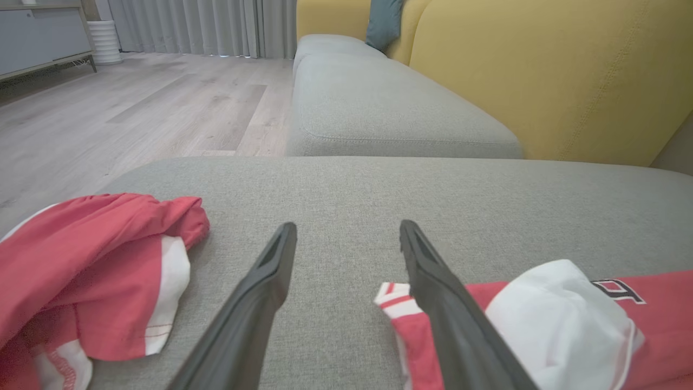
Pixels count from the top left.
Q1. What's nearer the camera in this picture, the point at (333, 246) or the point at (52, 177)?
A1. the point at (333, 246)

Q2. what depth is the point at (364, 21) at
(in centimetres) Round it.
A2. 234 centimetres

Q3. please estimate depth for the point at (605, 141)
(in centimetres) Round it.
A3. 57 centimetres

